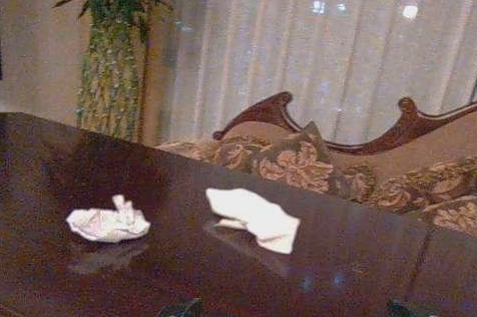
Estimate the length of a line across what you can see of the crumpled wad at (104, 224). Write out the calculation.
Real size: about 6.0 cm
Edges: (78, 234), (141, 211)
Apparent size = sqrt((141 - 78)^2 + (234 - 211)^2) = 67 px
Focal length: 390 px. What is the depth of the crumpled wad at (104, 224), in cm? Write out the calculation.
Depth = focal length * real size / apparent size = 390 * 6.0 / 67 = 34.9 cm
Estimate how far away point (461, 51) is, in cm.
210.4
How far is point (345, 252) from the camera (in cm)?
42.4
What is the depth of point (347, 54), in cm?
230.5
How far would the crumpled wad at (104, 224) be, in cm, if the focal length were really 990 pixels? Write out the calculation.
Depth = focal length * real size / apparent size = 990 * 6.0 / 67 = 88.7 cm
